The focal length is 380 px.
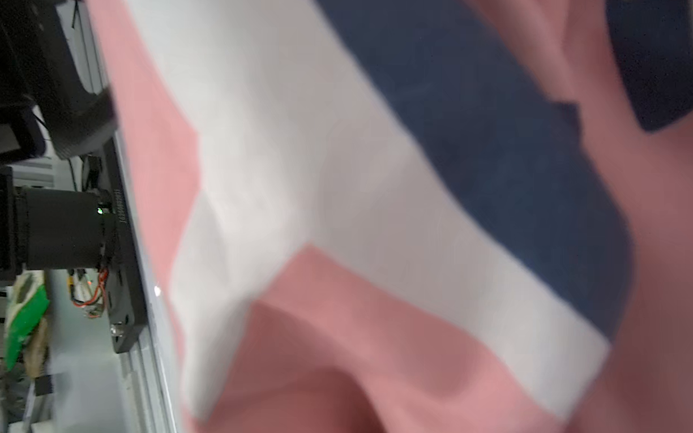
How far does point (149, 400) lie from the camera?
0.265m

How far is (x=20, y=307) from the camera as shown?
0.533 metres

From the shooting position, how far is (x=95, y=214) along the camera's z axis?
31.2 cm

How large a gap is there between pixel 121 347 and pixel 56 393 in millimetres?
379

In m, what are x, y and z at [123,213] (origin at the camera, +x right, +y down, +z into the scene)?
(-0.178, -0.001, 0.304)

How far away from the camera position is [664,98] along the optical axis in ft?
0.238

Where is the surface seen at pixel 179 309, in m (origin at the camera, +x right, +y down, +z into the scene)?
(-0.028, 0.015, 0.062)

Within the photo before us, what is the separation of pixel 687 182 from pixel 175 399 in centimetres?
26.3

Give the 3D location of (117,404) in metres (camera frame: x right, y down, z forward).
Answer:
(-0.202, 0.155, 0.318)

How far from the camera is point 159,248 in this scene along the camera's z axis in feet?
0.209

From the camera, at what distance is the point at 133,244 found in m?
0.294

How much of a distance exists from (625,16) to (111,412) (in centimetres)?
42.3

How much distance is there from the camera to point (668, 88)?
2.85 inches

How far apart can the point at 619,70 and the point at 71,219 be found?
0.349m

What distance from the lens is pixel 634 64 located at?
7.5 centimetres

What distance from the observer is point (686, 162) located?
7.1cm
